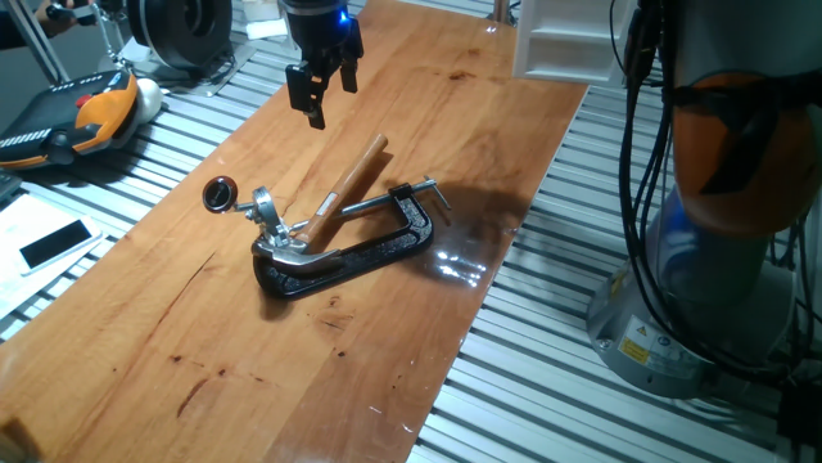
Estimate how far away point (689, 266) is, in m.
0.662
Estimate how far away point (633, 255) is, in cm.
71.7
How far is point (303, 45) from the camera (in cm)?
72.9
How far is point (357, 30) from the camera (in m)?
0.803
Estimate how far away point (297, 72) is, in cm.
72.4
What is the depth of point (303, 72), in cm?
72.2
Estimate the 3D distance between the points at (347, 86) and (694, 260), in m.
0.515
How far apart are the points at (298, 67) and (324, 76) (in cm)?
4.0
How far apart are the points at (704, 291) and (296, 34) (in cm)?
56.3
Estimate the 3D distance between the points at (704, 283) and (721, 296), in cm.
2.2
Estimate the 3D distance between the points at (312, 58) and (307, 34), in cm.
3.3
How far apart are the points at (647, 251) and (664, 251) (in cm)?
2.1
